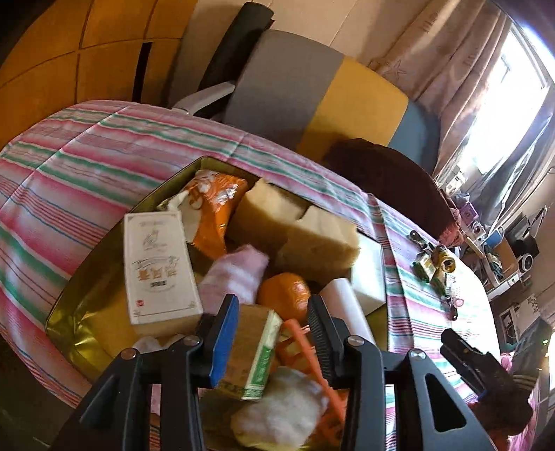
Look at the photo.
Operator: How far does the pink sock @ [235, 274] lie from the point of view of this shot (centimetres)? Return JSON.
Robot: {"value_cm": 17.1}
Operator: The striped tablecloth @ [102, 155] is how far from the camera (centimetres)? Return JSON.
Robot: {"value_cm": 25.4}
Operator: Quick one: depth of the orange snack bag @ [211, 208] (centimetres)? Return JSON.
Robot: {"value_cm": 19.7}
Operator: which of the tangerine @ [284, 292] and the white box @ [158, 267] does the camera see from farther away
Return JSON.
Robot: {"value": "tangerine"}
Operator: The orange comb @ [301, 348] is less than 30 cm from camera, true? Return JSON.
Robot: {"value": true}
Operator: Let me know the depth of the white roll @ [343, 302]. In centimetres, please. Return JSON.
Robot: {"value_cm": 17.8}
